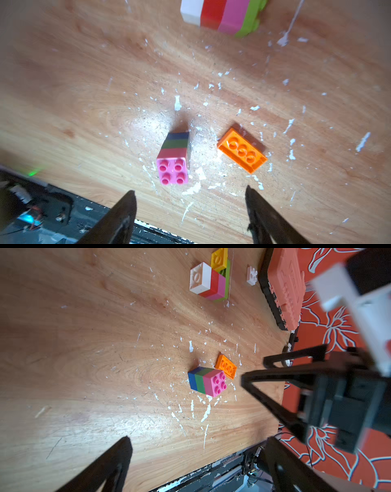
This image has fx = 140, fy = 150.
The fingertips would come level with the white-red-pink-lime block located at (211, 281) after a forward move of 19.2 centimeters.
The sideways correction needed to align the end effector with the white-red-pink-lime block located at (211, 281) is 2.3 centimeters to the right.
